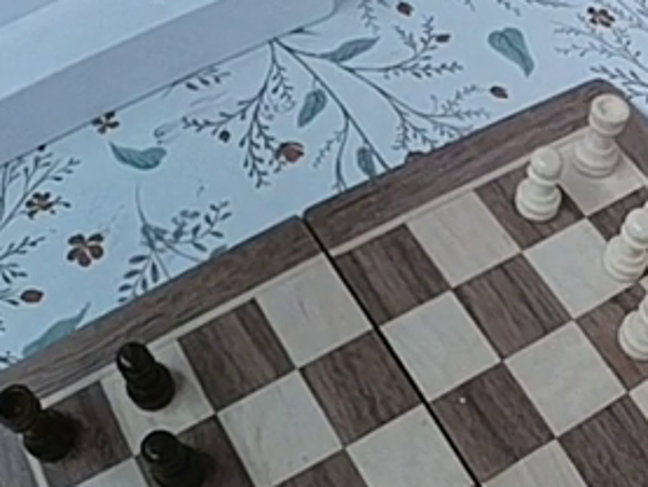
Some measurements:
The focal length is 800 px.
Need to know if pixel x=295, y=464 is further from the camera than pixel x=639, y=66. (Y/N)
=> N.
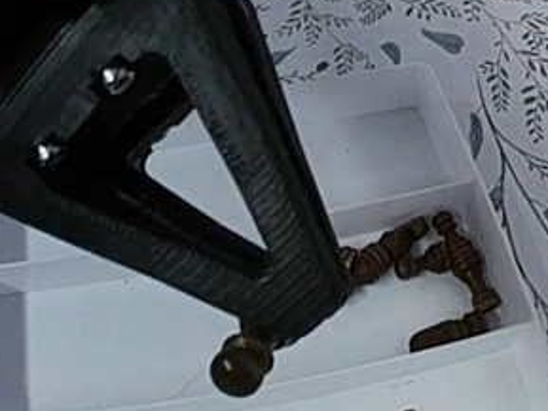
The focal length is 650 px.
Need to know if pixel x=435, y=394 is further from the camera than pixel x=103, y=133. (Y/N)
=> Y.
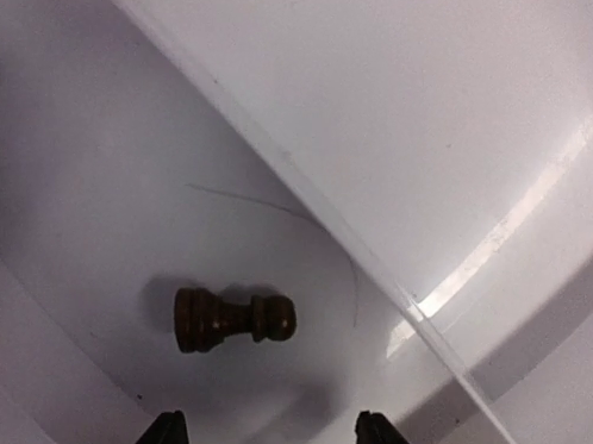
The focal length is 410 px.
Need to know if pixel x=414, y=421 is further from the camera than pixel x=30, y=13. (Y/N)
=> Y.
